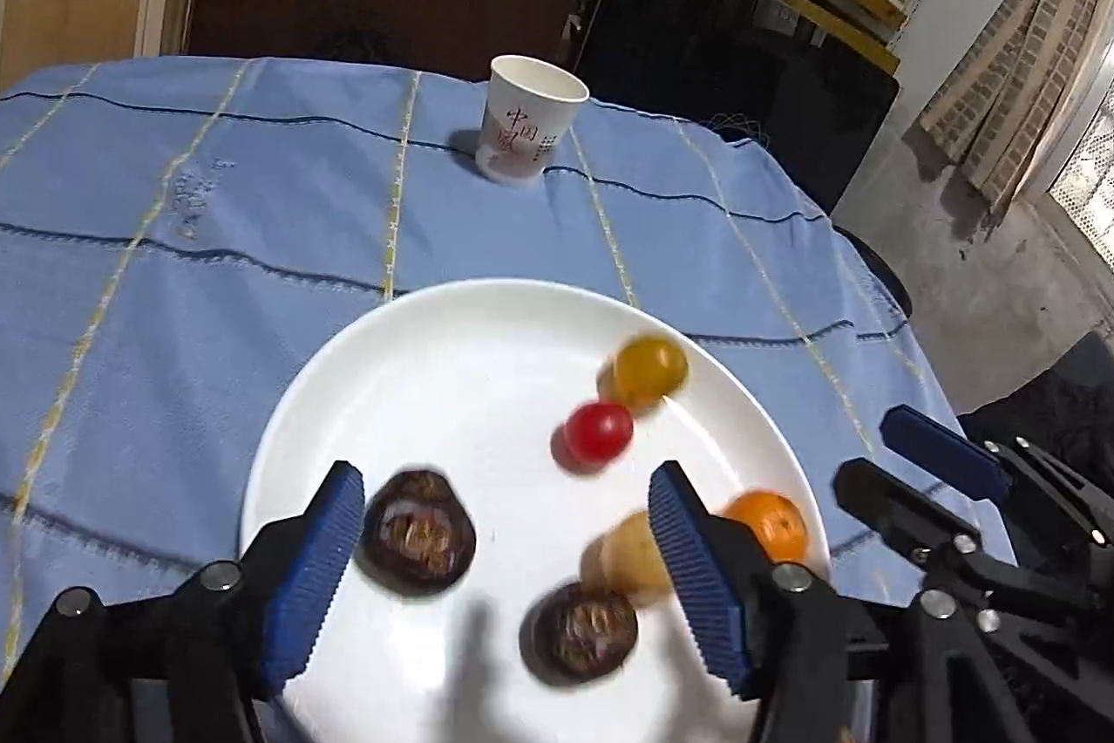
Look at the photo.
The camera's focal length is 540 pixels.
Would the paper cup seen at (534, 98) slide through a gap that the red tomato seen at (597, 430) only barely fits through?
no
If the picture were mirrored top-to-bottom, would the paper cup then sit nearer the top edge than the red tomato seen at (597, 430)?
no
Which is safer from a crop that removes the top part of the photo, the red tomato seen at (597, 430) or the paper cup?
the red tomato
